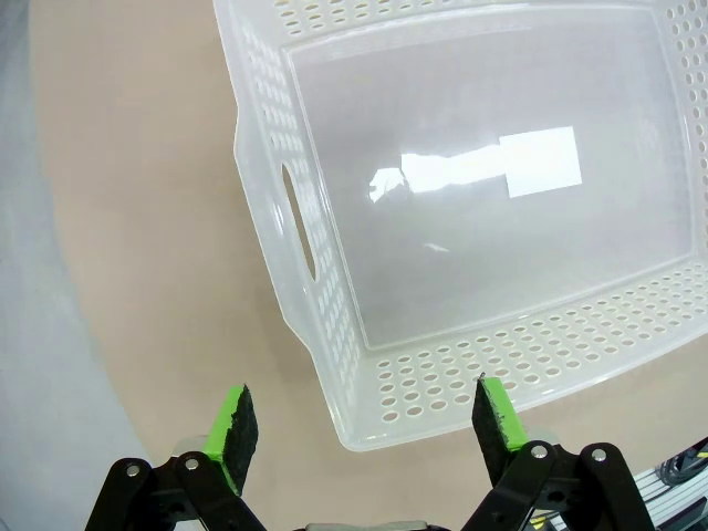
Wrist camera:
The depth at the basket at [333, 366] is 17 centimetres.
The spot at [419, 418] lies at roughly 18 centimetres from the camera.
From the lens, the spot at [503, 363] is about 20 centimetres away.
